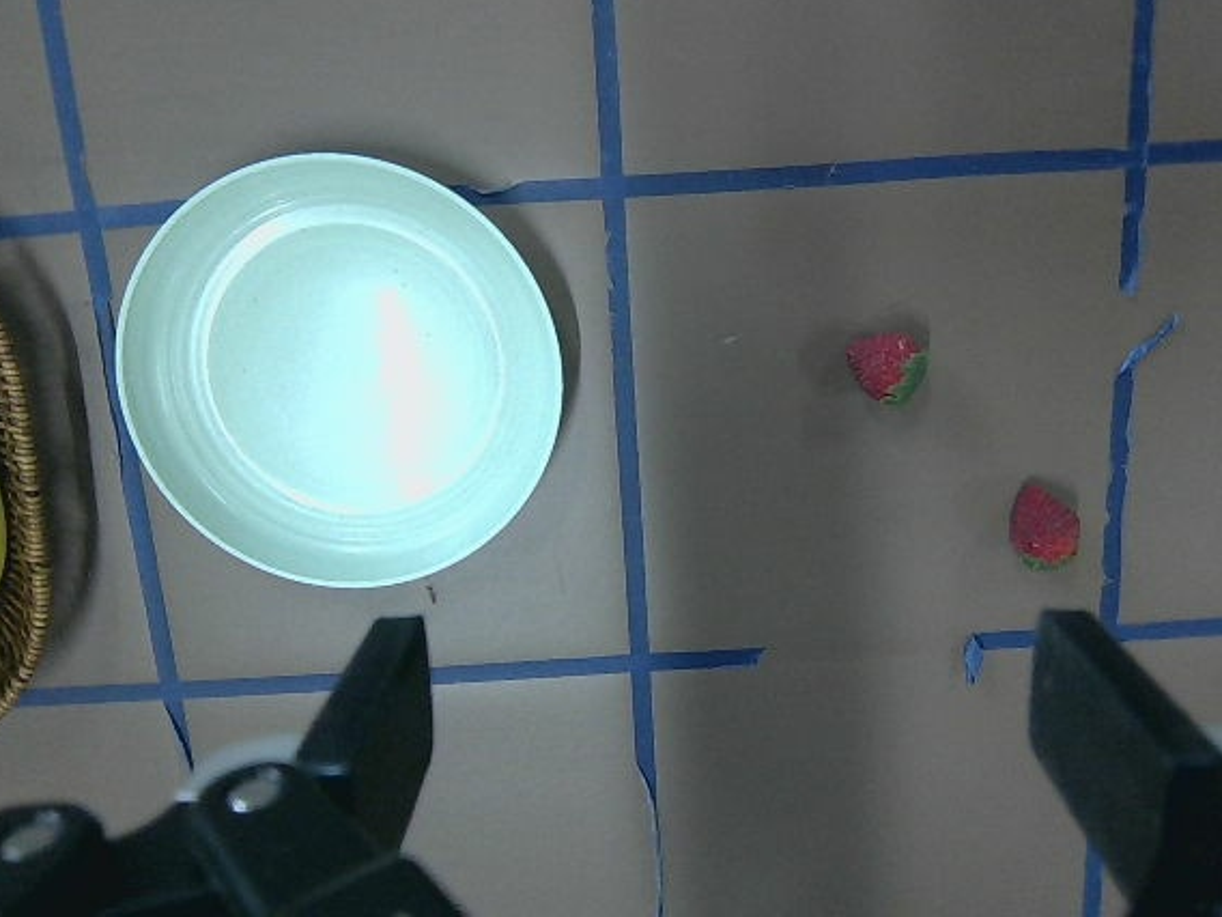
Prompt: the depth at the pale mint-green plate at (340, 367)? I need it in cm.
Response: 46.7 cm

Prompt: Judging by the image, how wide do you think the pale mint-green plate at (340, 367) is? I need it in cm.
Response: 19.7 cm

